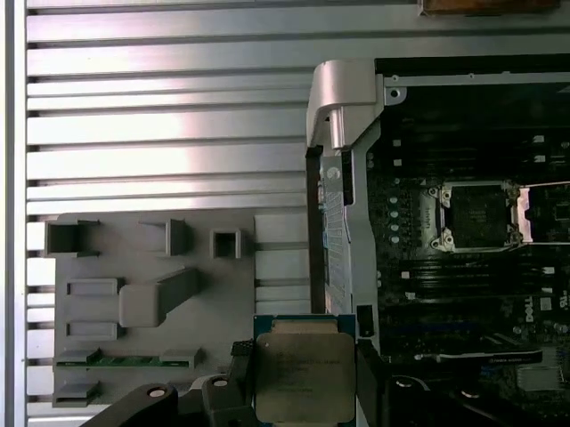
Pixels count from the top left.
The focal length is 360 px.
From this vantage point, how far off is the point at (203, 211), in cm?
39.0 cm
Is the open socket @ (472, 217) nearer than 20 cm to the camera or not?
no
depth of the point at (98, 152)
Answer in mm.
397 mm
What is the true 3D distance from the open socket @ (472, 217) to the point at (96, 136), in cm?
42.2 cm
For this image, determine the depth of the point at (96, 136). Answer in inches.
15.6 in
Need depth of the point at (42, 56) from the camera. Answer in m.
0.402 m
